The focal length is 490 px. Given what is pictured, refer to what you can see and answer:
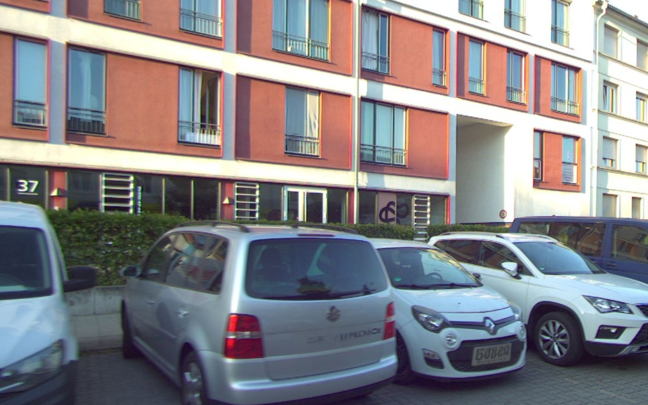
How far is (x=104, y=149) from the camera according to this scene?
609 inches

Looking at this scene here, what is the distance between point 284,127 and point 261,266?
14.8m

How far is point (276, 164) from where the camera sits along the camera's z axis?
17.7m

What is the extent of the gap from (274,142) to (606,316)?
1378 cm

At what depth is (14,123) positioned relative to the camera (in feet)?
47.9

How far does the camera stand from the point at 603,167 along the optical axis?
2582 cm

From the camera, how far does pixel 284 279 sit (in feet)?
11.7

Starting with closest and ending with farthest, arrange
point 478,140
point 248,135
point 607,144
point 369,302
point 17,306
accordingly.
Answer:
point 17,306 → point 369,302 → point 248,135 → point 478,140 → point 607,144

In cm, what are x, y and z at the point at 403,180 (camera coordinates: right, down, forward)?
(330, -86, 1995)

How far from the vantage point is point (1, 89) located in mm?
14489

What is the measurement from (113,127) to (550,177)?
1958cm

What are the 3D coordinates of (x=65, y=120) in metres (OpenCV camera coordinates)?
(-7.49, -2.26, 15.26)

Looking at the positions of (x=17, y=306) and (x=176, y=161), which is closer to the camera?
(x=17, y=306)

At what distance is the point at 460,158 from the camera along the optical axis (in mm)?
25206

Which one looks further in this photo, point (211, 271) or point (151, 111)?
point (151, 111)

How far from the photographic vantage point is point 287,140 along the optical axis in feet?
59.2

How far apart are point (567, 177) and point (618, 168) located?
183 inches

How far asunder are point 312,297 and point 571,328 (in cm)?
378

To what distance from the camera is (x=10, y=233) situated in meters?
5.12

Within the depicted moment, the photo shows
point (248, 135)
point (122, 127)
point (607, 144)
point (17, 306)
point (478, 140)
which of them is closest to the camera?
point (17, 306)

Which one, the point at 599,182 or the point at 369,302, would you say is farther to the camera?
the point at 599,182

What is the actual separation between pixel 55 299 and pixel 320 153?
49.0ft

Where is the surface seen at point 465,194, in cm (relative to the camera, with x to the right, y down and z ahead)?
(736, -40, 2484)
